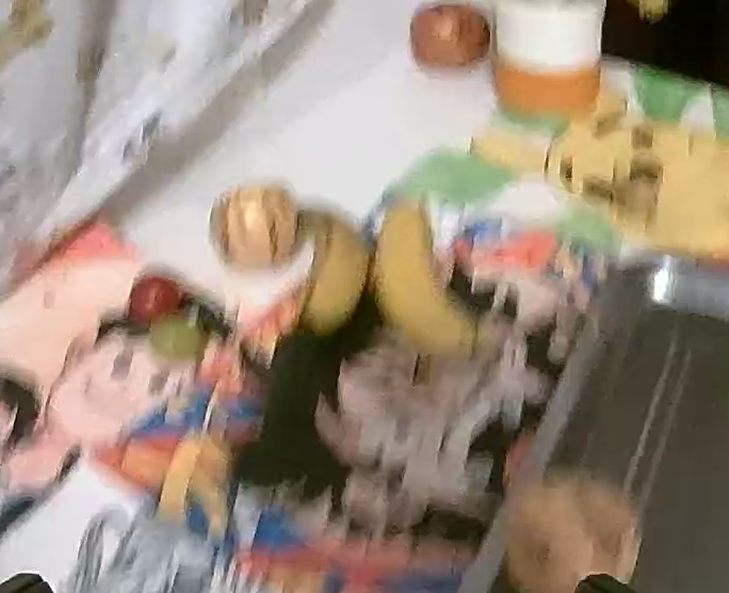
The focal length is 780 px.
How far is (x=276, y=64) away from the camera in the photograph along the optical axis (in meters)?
0.58

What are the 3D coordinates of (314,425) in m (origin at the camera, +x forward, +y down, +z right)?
(0.369, 0.060, -0.023)

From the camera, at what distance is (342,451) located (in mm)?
356

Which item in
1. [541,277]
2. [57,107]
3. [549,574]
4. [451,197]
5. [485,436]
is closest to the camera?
[549,574]

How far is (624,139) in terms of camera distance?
1.820 feet

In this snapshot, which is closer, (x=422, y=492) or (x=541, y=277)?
(x=422, y=492)

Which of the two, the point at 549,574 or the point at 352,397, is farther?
the point at 352,397

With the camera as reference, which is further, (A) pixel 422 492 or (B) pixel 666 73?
(B) pixel 666 73

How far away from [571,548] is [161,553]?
0.17 metres

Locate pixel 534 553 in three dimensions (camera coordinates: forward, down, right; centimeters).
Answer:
(26.3, 8.8, 6.0)

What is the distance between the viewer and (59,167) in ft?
1.38

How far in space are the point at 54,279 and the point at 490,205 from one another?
271mm

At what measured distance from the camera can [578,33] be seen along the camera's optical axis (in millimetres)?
534

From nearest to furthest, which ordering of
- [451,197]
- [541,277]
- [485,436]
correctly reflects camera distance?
[485,436]
[541,277]
[451,197]

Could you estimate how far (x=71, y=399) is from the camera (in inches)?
15.40

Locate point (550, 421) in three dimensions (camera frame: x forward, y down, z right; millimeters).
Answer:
(343, 54, 83)

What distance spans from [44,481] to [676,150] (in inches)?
18.16

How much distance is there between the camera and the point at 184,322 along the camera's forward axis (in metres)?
0.43

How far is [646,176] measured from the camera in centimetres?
51.7

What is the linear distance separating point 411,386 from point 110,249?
21.5 cm

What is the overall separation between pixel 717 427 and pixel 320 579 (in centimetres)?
19.4

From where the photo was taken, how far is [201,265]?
469 mm

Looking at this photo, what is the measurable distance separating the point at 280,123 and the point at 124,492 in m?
0.34
